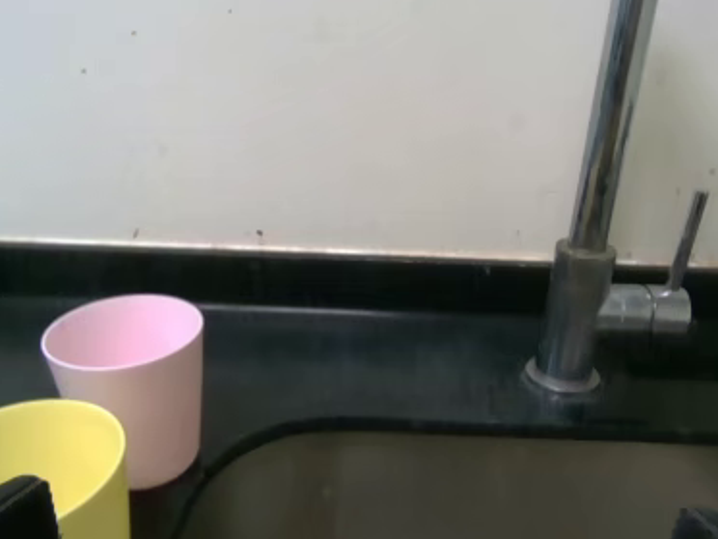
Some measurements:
1. If a pointer landed on the faucet at pixel [605, 165] when it was meant for the pink cup at pixel [126, 381], which direction would correct it, left or right?
left
2. Suppose the pink cup at pixel [126, 381] and the faucet at pixel [605, 165] trade spots. Would the pink cup at pixel [126, 381] then be the one farther right in the image?
yes
3. If the image is covered over from the bottom upward, is the pink cup at pixel [126, 381] hidden before the faucet at pixel [605, 165]?
yes
